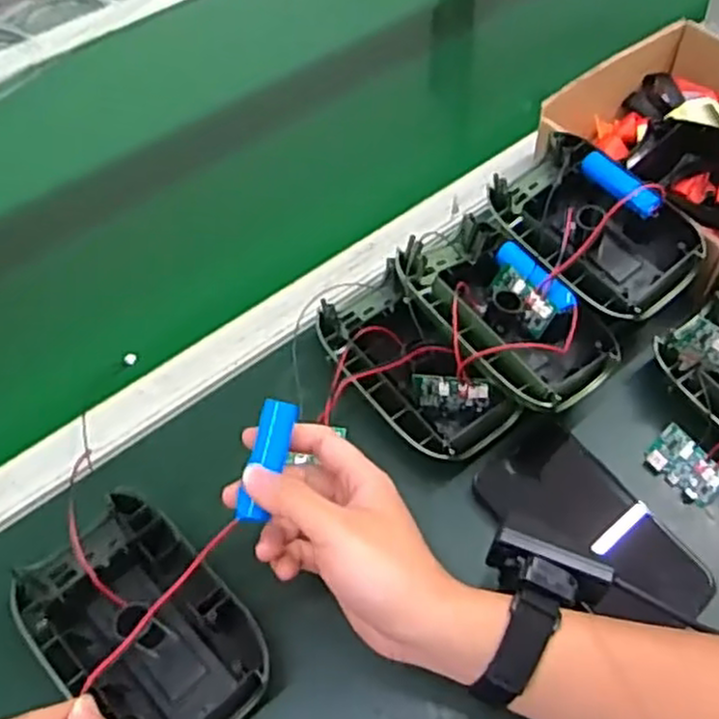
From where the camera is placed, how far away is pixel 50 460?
543mm

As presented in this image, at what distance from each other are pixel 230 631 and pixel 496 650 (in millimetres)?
163

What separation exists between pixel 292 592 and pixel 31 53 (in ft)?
2.052

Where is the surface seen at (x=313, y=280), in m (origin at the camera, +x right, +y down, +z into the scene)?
(-0.031, -0.062, 0.625)

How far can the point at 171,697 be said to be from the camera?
1.456 ft

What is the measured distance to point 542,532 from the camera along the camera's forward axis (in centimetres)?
41.6

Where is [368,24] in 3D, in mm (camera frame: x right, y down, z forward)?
(25, -476, 1102)

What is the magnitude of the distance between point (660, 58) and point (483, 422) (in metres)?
0.413

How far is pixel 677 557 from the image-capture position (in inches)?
17.58

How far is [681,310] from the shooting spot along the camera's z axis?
0.549 metres

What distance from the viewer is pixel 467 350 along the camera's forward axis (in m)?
0.479

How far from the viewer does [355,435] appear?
0.545 meters

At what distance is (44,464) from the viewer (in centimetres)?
54.5

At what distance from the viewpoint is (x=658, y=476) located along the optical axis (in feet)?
1.604

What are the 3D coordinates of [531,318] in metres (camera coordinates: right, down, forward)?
(0.124, -0.028, 0.509)

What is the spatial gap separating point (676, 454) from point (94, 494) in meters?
0.392
